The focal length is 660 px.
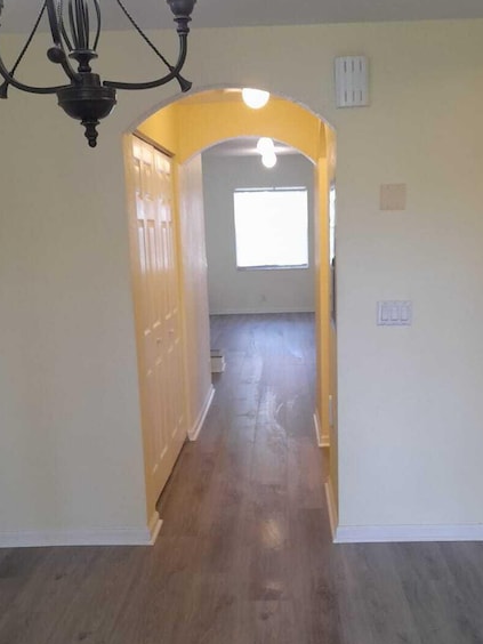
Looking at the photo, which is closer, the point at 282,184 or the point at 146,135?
the point at 146,135

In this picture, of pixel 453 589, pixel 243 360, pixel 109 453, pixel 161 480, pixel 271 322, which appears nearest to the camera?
pixel 453 589

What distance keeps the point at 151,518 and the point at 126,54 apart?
2.18m

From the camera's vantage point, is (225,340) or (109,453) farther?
(225,340)

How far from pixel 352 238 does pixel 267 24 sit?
959 mm

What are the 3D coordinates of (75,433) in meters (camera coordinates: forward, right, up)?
(3.19, -0.80, -0.54)

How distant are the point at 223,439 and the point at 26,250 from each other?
2.25 metres

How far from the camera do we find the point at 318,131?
14.8 feet

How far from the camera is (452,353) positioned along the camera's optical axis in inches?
118

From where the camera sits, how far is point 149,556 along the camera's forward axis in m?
3.11

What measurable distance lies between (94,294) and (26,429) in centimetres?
74

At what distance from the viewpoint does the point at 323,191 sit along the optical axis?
13.6 feet

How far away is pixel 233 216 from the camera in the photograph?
11021 millimetres

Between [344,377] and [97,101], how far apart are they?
6.31 ft

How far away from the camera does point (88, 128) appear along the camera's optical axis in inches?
62.5

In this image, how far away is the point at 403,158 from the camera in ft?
9.59

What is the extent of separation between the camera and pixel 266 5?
2.62m

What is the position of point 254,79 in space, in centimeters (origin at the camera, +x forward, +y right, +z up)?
(291, 6, 104)

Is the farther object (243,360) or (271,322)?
(271,322)

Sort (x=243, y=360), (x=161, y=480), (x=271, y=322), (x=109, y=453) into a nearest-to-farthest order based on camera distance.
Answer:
(x=109, y=453) → (x=161, y=480) → (x=243, y=360) → (x=271, y=322)

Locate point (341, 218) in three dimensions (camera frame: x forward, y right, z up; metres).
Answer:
(2.98, 0.45, 0.46)

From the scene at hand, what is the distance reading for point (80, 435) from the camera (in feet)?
10.5

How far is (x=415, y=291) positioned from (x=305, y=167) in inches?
316
